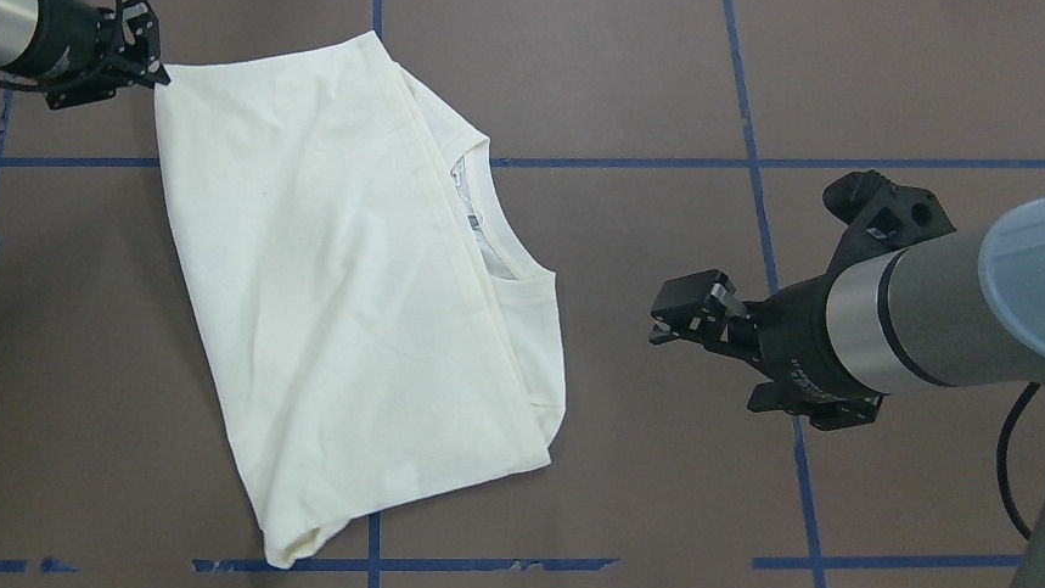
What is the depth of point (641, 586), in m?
0.757
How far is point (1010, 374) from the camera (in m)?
0.386
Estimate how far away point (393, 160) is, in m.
0.898
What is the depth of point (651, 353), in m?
0.828
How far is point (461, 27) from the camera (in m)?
0.965
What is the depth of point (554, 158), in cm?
90.0
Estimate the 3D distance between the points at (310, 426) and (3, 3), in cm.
41.7
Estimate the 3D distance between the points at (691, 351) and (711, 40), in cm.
36.5
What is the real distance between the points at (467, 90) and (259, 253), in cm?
29.1
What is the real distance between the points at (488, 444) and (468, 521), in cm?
7.1
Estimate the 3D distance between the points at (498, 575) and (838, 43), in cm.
69.6
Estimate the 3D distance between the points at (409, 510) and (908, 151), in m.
0.651
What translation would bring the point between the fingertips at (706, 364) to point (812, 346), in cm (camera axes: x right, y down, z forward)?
0.2, -2.9, -16.1
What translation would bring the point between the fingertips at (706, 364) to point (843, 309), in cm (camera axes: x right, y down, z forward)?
0.5, -5.1, -18.8
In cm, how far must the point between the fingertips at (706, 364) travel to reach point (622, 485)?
19.5
